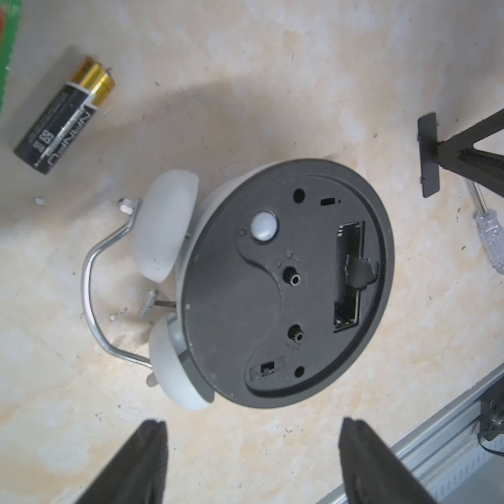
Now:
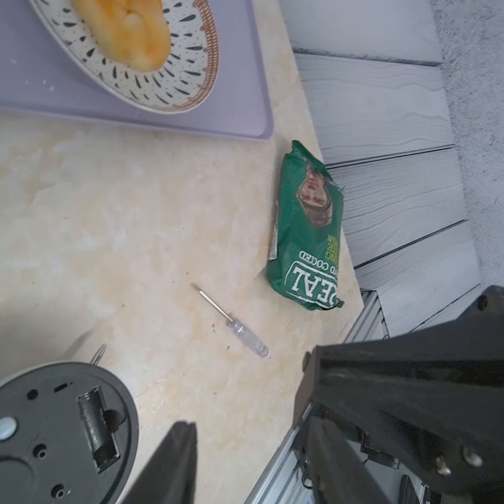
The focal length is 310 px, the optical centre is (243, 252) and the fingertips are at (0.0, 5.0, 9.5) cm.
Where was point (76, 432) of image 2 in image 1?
[327, 270]
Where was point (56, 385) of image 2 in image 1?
[324, 196]
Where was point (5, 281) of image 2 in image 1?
[265, 40]
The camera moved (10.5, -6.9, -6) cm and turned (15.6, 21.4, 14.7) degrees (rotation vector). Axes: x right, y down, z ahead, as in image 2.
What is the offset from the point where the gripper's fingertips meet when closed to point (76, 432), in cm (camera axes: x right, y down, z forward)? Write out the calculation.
Same point in image 1: (327, 270)
Lens distortion: small
Without the rotation = (327, 270) rotated by (-15.6, -21.4, -14.7) degrees = (224, 348)
Parallax in x = 224 - 76 = 148 px
Pixels from centre = 224 - 243 = -19 px
Depth = (focal length × move right - pixels from centre × move ahead) / parallax = (310 × 10.5 - (-19) × (-6)) / 148 = (3255 - 114) / 148 = 3141 / 148 = 21.2 cm
Right of the camera ≈ -11.4 cm
Down from the camera ≈ 11.5 cm
From the fingertips = (right, down, depth) - fingertips = (-11.4, 11.5, 21.2) - (0.0, 5.0, 9.5) = (-11.4, 6.5, 11.7) cm
If I closed now, would that point be between the fingertips? no
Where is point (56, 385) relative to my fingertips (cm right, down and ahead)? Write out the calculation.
Same point in image 1: (324, 196)
Lens distortion: small
Without the rotation = (324, 196) rotated by (-15.6, -21.4, -14.7) degrees = (201, 278)
Parallax in x = 201 - 56 = 145 px
Pixels from centre = 201 - 243 = -42 px
Depth = (focal length × move right - pixels from centre × move ahead) / parallax = (310 × 10.5 - (-42) × (-6)) / 145 = (3255 - 252) / 145 = 3003 / 145 = 20.7 cm
Right of the camera ≈ -12.6 cm
Down from the camera ≈ 8.4 cm
From the fingertips = (right, down, depth) - fingertips = (-12.6, 8.4, 20.7) - (0.0, 5.0, 9.5) = (-12.6, 3.4, 11.2) cm
If I closed now, would that point be between the fingertips? no
